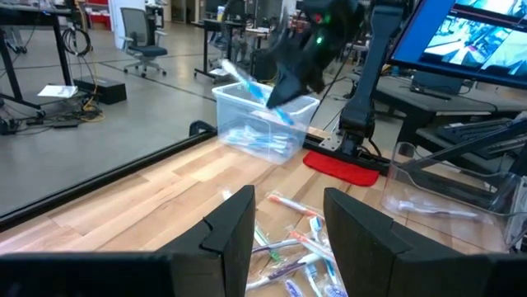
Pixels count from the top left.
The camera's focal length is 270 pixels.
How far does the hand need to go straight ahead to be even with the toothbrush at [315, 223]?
about 12.6 in
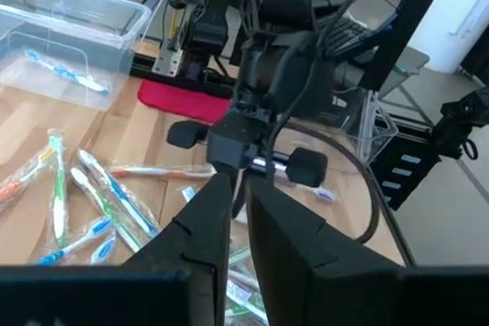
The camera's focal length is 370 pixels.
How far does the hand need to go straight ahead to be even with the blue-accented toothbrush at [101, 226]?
about 10.6 in
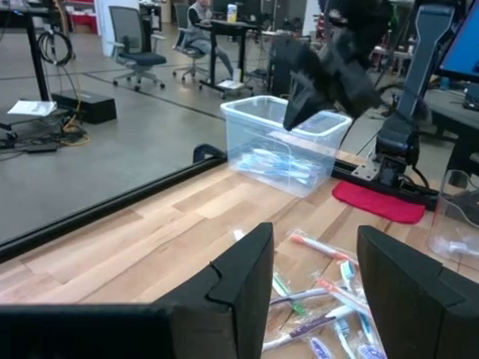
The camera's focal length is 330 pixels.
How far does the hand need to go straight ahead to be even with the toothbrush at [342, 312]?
about 9.0 in
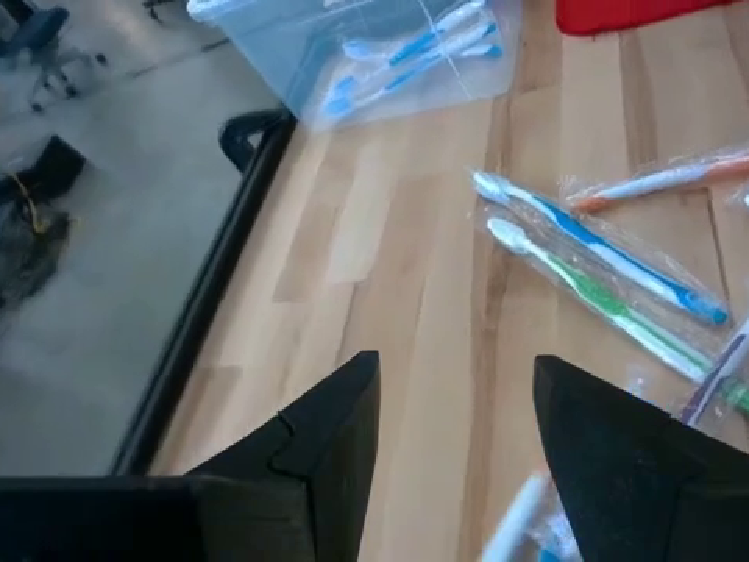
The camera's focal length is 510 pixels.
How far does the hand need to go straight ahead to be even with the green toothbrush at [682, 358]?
about 4.8 in
